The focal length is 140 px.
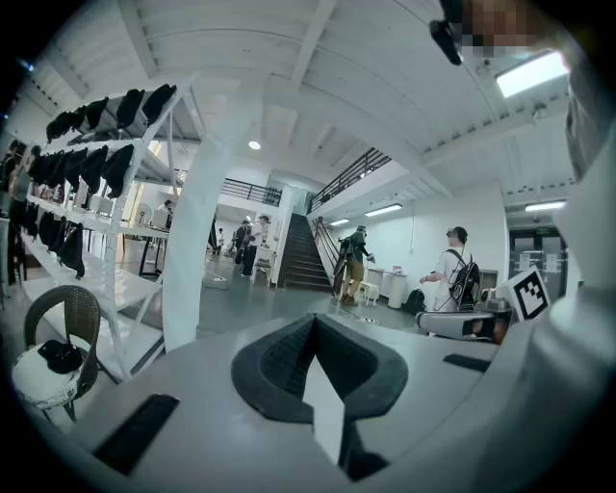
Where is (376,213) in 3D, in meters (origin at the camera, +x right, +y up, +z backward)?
(1.789, 0.864, -3.668)

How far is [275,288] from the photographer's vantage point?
2.877 m

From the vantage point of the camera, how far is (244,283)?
271.2 cm

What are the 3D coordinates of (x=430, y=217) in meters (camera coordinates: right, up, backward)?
(2.640, 0.619, -2.625)

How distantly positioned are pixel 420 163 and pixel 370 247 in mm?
2987

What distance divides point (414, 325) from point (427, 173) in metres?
2.372

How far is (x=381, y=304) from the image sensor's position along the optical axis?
9.344 feet

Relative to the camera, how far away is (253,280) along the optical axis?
2.914 m

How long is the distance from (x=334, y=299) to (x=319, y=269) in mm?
1285

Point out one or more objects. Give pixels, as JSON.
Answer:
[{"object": "stairs", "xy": [302, 255]}]

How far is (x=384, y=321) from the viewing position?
192.7 centimetres

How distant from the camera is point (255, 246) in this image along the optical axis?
334.3cm

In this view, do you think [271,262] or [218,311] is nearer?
[218,311]

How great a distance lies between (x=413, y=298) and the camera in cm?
245.1

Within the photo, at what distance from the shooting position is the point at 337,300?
274.4cm

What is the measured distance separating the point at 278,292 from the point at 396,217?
3.509 m
